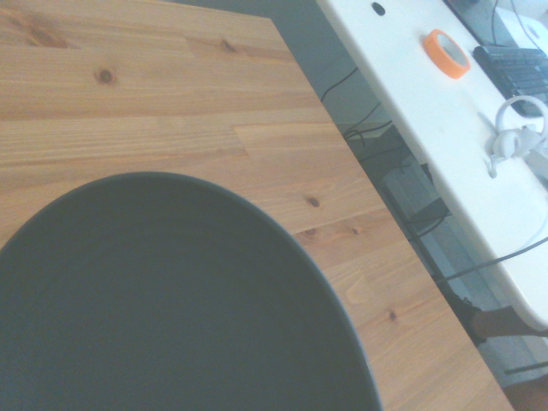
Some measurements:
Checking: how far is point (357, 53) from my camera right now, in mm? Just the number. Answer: 837
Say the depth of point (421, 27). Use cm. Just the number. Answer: 107.7
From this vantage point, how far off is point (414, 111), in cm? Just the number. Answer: 83.1
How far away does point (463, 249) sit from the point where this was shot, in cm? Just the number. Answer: 246.2
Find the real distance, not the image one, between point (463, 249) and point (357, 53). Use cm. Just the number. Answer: 184.8
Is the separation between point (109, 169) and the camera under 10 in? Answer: No
